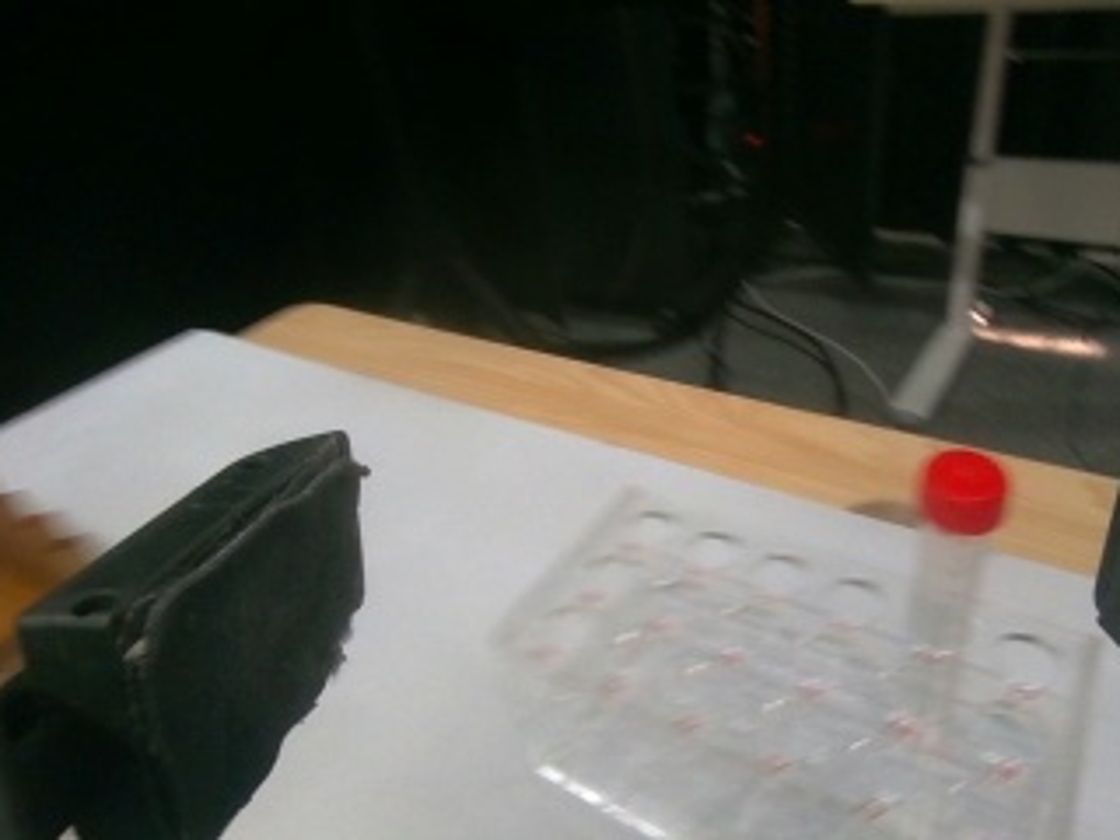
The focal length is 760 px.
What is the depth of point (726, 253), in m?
1.887
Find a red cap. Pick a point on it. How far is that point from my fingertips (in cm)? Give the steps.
Where the fingertips would meet: pixel (709, 463), depth ≈ 11.2 cm
Red cap: pixel (964, 495), depth ≈ 17.8 cm
Ahead = object depth − fingertip depth = 17.8 − 11.2 = 6.6 cm
Right of the fingertips ≈ 6.5 cm
Down from the fingertips ≈ 1.1 cm
Total distance = √(ahead² + right² + down²) = √(6.6² + 6.5² + 1.1²) = 9.3 cm
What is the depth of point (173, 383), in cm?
54.0
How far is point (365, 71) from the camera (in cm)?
139.2
